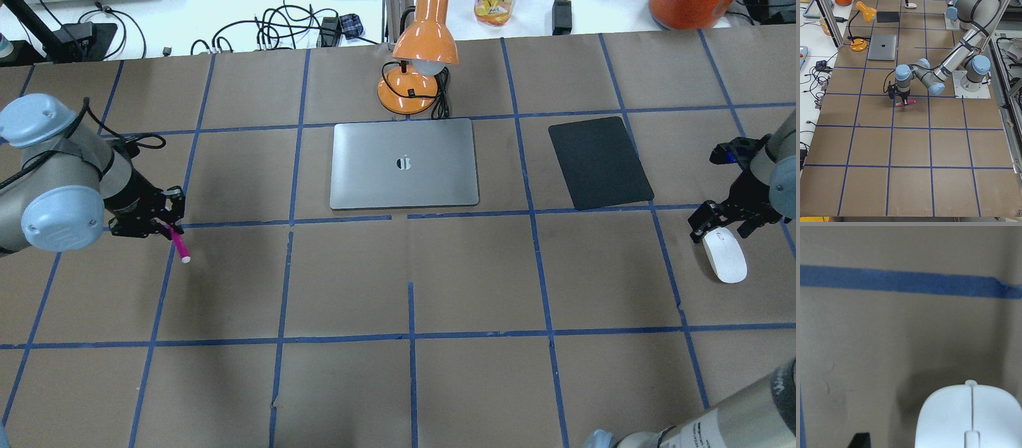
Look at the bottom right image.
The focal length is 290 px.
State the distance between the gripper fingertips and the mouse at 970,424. 27 mm
